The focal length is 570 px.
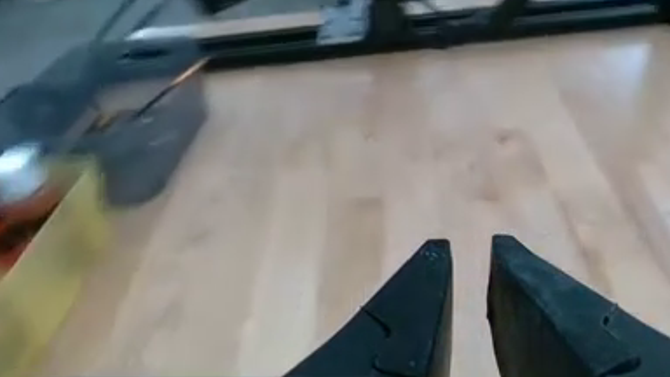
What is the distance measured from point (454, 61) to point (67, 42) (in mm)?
3240

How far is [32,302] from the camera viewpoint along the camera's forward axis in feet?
1.282

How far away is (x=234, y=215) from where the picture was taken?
0.486 metres

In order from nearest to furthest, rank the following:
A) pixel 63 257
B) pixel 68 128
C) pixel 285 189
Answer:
pixel 63 257
pixel 285 189
pixel 68 128

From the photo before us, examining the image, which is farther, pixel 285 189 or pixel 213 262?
pixel 285 189

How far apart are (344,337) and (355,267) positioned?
34.8cm

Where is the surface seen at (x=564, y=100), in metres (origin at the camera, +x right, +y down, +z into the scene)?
(0.233, -0.089, 0.544)

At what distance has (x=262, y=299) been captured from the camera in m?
0.407

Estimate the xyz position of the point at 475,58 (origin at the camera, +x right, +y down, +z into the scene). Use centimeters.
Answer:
(16.7, -15.4, 64.8)

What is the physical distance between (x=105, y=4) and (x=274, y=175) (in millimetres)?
3804

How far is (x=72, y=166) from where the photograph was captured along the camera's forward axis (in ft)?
1.518

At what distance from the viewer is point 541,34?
667mm

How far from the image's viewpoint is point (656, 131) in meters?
0.478

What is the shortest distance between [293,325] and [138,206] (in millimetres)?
212

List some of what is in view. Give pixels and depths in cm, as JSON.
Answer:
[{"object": "grey bin", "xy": [140, 137], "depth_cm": 49.4}, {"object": "wooden worktop", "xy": [548, 152], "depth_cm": 48.0}]

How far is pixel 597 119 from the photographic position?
0.509m

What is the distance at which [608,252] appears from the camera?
379 millimetres

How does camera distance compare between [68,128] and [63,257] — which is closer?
[63,257]
